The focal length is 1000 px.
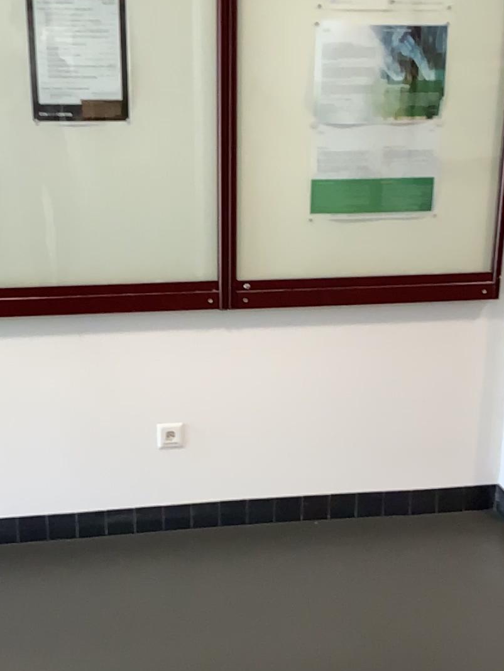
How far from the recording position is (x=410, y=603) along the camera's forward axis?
298 centimetres

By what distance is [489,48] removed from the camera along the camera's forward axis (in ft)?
10.4

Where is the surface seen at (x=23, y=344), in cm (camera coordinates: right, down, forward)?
(-73, 3, 317)

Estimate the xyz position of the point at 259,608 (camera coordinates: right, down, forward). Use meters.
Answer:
(0.02, 0.81, 2.95)

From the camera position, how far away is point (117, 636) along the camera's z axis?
280cm

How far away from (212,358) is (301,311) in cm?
33

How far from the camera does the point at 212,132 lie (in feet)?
10.1

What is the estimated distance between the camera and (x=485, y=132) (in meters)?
3.24

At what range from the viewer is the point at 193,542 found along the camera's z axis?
11.0ft

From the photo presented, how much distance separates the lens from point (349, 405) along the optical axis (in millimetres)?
3431

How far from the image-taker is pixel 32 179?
3.02 m

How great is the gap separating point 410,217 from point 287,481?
3.26 ft

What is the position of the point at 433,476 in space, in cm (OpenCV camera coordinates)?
(65, 50, 356)

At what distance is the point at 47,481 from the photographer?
3306 mm
